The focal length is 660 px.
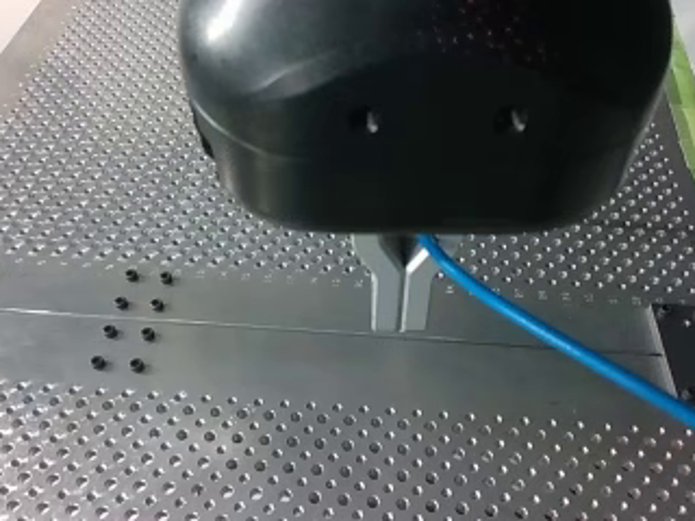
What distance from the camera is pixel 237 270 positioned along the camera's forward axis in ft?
1.918

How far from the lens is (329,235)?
61.7 centimetres

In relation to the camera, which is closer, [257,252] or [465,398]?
[465,398]

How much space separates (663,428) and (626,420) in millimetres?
27

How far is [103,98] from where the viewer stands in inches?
29.71

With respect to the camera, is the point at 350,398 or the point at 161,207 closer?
the point at 350,398

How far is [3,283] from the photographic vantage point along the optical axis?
0.569 m

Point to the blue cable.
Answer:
(580, 357)

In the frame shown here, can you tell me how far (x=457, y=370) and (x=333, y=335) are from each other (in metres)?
0.103

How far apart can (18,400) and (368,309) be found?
0.910 ft

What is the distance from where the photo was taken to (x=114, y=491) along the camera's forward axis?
1.463 feet

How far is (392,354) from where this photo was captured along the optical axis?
1.726 feet

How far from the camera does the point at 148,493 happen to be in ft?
1.462

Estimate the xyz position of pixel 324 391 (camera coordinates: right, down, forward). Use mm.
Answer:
(-17, 101, 502)

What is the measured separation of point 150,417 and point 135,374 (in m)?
0.042

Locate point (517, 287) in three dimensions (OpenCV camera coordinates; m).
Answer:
(0.149, 0.024, 0.577)

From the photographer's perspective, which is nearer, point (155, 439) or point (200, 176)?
point (155, 439)

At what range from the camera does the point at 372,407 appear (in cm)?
49.4
